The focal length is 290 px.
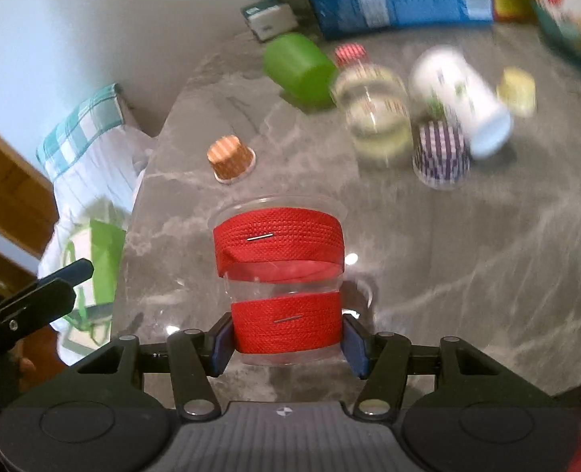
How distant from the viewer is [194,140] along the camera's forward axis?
357 millimetres

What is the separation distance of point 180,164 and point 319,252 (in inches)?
11.08

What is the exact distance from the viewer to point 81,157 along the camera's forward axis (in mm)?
703

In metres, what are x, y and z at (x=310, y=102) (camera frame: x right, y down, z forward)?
(0.021, -0.138, 0.287)

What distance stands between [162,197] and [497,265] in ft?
1.081

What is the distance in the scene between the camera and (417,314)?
166 mm

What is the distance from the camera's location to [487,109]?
16.0 centimetres

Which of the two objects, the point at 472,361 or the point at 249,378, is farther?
the point at 249,378

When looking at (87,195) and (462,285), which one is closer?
(462,285)

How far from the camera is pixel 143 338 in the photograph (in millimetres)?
230

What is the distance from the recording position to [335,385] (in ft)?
0.531

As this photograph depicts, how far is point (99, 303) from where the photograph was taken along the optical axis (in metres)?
0.659

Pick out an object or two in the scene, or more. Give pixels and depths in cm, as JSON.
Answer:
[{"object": "grey marble table", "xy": [471, 262], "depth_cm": 16.8}]

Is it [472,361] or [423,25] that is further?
[423,25]

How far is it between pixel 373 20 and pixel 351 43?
56 millimetres

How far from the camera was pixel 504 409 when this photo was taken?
0.044 meters

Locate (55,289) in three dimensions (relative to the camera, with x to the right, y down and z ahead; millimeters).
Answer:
(-174, 38, 167)

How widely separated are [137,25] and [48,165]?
0.561 m
